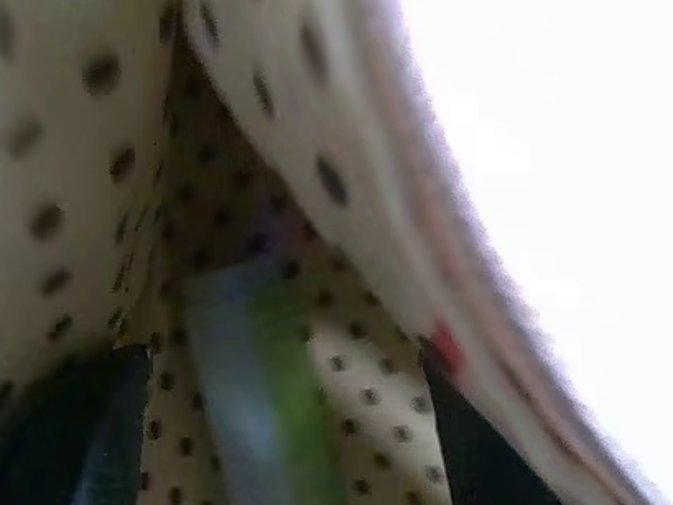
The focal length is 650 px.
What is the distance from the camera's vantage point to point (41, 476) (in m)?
0.060

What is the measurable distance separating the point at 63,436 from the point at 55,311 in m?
0.017

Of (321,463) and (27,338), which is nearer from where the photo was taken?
(27,338)

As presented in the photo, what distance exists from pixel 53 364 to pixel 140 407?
1.4 centimetres

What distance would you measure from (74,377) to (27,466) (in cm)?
1.4

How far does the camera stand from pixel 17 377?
68mm

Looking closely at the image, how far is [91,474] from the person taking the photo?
2.46 inches

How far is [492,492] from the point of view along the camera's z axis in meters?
0.070

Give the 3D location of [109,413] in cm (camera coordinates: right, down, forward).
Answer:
(-2.5, 1.8, 6.9)

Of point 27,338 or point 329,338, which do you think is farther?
point 329,338

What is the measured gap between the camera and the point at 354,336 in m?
0.136

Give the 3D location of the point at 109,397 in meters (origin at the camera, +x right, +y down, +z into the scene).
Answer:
(-0.026, 0.017, 0.071)

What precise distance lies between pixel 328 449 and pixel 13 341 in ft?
0.273

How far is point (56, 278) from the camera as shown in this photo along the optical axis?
0.073 meters

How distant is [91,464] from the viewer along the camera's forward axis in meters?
0.063

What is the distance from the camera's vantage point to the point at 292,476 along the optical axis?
0.431ft
